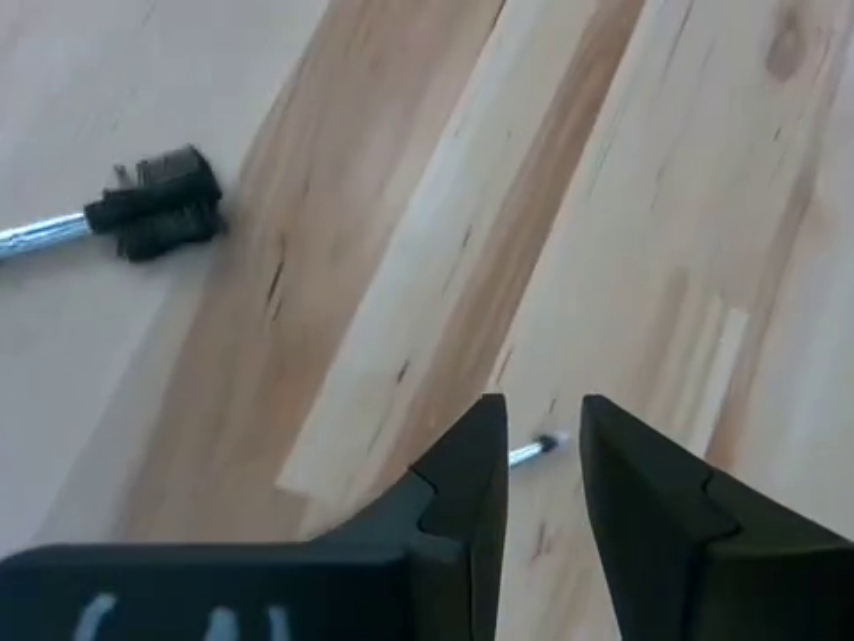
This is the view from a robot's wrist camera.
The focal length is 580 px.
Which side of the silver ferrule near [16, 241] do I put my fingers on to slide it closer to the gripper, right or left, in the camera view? left
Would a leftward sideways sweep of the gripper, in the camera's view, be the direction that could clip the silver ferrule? yes
